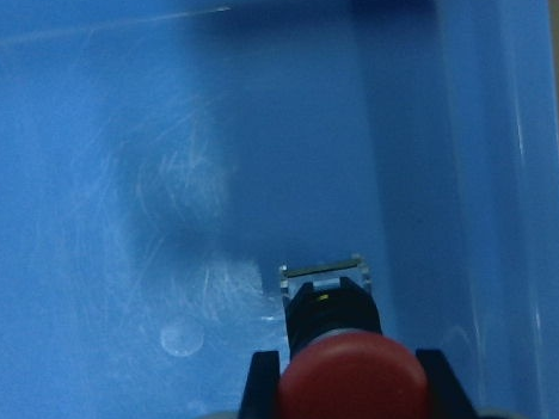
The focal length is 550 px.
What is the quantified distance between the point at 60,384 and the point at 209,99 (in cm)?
11.8

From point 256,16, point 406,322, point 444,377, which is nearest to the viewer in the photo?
point 444,377

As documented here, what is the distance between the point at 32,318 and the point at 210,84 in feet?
0.347

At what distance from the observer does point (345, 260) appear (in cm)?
19.4

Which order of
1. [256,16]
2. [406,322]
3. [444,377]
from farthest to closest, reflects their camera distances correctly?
[406,322] > [256,16] > [444,377]

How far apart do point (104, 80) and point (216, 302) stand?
87mm

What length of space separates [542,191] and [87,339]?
0.165 metres

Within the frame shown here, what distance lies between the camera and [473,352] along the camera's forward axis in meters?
0.206

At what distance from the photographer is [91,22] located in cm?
17.8

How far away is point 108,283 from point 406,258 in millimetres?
108

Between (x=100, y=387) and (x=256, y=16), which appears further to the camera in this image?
(x=100, y=387)

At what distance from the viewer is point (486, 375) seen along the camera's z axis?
20.5 centimetres

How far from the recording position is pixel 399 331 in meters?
0.205

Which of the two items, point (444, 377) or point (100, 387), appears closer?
point (444, 377)

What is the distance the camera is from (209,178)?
0.639ft

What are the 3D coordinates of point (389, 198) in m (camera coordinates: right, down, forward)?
(0.039, -0.004, 0.195)

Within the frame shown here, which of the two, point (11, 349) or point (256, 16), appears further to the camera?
point (11, 349)

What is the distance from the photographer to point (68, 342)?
0.678 feet

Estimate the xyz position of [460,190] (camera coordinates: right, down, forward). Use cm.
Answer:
(6.4, -0.7, 19.5)

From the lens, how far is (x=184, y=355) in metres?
0.208

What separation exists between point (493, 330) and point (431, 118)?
3.11 inches

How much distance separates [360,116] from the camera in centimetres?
18.9

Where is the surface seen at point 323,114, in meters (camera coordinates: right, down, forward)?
(0.015, -0.033, 0.189)
